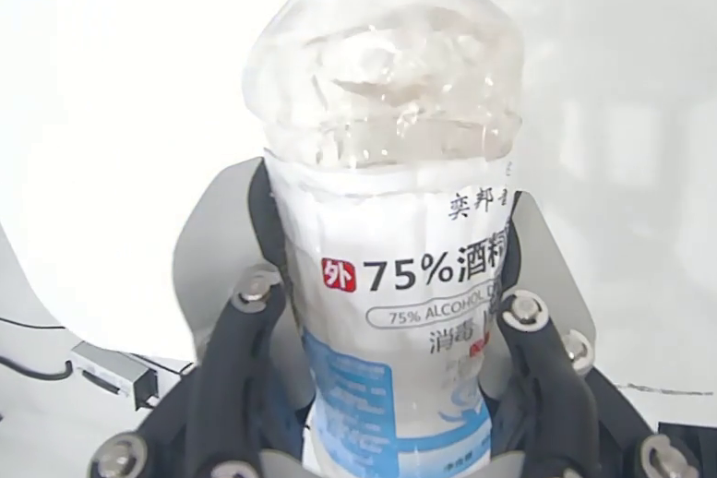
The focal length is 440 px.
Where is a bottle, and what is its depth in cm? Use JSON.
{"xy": [385, 81], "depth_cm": 8.1}
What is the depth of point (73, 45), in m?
0.202
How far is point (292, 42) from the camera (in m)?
0.085
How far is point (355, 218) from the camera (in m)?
0.091
